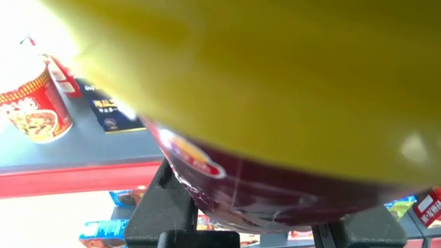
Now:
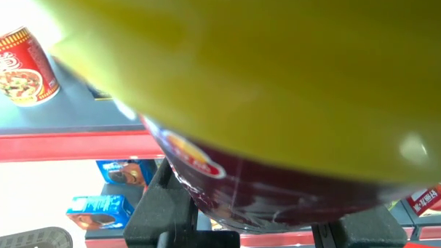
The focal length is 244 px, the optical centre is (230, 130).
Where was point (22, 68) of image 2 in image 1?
[40, 109]
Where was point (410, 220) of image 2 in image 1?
[419, 231]
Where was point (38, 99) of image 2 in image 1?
[54, 135]
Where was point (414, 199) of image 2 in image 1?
[421, 210]
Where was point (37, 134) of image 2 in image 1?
[54, 170]
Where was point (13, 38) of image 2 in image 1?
[33, 84]
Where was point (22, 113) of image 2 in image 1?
[40, 149]
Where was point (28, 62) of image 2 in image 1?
[45, 104]
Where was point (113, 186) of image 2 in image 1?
[123, 210]
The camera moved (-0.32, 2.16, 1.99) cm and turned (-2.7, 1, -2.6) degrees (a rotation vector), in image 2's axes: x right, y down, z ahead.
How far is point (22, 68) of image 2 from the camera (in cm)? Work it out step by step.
Same point in image 1: (40, 109)
Lens distortion: small
Without the rotation = (40, 109) rotated by (2.7, -1, 2.6) degrees = (33, 88)
Disparity in y = 88 - 68 = 20 px
Pixels from centre = 88 - 130 = -42 px
Depth = (focal length · move down - pixels from centre · move ahead) / disparity = (244 · 2.16 - (-42) · 1.99) / 20 = (527.04 - (-83.58)) / 20 = 610.62 / 20 = 30.5 cm
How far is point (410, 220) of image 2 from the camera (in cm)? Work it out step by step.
Same point in image 1: (419, 231)
Lens distortion: small
Without the rotation = (419, 231) rotated by (2.7, -1, 2.6) degrees = (405, 225)
Disparity in x = 405 - 410 = -5 px, too small to triangulate
Depth by eye ≈ 64.1 cm
